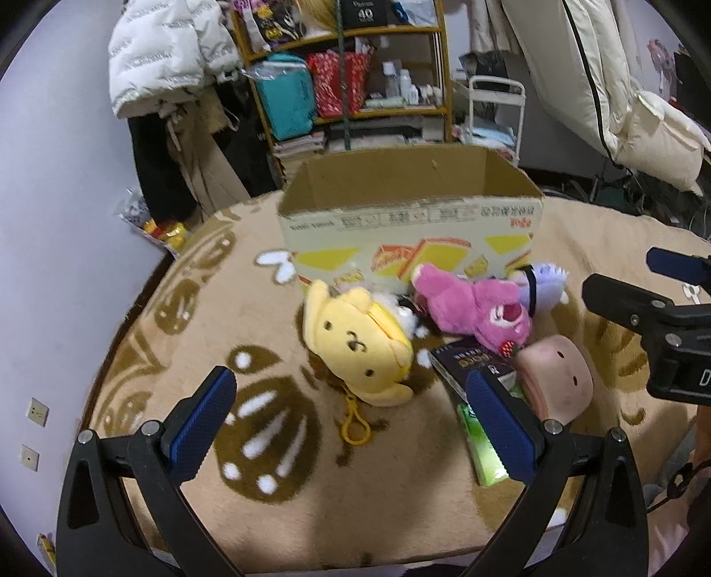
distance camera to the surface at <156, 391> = 252 millimetres
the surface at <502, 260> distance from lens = 249 millimetres
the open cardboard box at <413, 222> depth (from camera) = 216 millimetres
